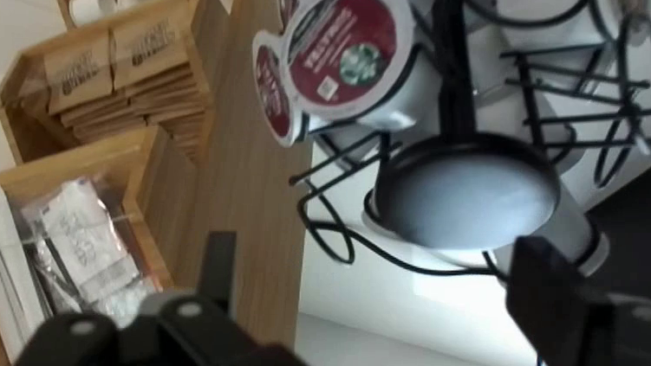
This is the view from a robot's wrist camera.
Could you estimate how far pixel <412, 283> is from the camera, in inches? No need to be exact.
36 in
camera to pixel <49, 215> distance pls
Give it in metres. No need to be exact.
0.35 m
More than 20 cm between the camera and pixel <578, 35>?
yes
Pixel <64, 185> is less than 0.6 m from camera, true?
yes
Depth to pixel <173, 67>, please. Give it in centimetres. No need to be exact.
41 cm
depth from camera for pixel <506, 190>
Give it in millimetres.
239 mm
